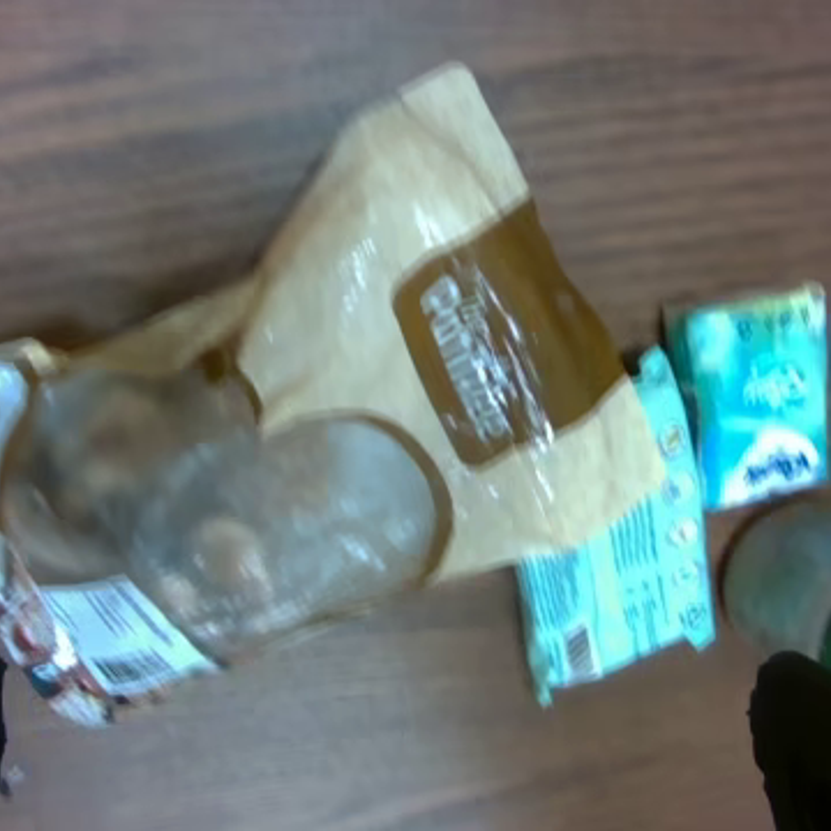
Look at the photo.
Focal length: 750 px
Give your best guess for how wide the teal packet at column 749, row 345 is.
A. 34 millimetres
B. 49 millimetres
B

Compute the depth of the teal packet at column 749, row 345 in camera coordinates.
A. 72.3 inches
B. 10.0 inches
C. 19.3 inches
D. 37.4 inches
B

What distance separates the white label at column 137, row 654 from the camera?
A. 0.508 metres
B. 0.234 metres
B

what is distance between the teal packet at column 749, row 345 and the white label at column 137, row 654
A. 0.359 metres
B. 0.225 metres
B

